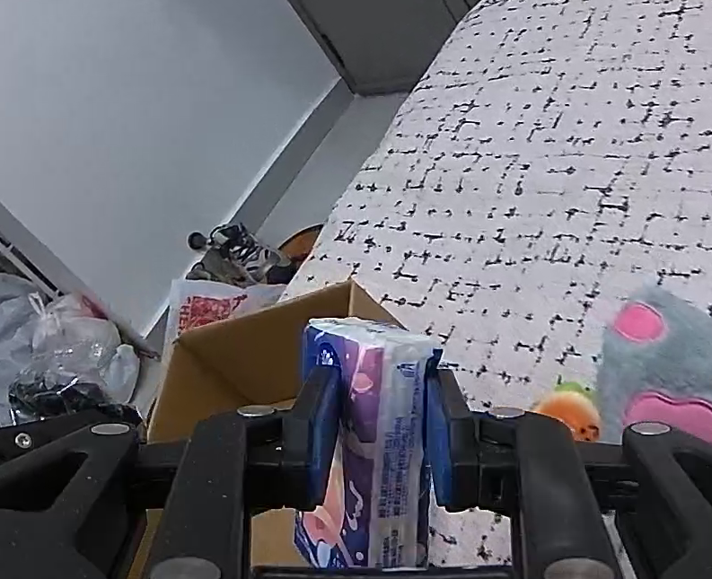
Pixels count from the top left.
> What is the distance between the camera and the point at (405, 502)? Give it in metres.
Somewhere near 0.131 metres.
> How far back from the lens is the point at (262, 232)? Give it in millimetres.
Around 1603 millimetres.
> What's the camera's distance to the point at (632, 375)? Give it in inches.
Around 10.4 inches.
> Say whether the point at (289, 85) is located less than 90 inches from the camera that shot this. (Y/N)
Y
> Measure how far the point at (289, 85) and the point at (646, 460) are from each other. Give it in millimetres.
1691 millimetres
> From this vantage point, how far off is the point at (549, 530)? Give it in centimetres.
Approximately 6.7 centimetres.
